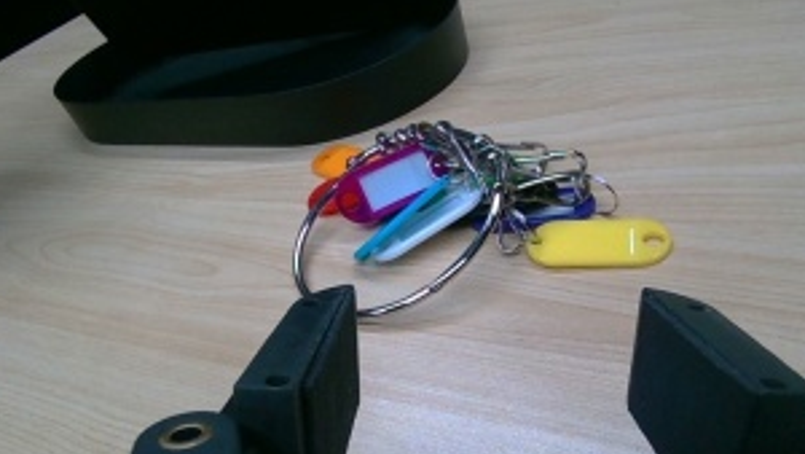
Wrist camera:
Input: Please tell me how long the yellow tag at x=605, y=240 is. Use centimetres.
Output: Roughly 4.7 centimetres at its longest.
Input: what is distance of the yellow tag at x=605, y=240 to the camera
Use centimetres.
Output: It's 19.7 centimetres away.
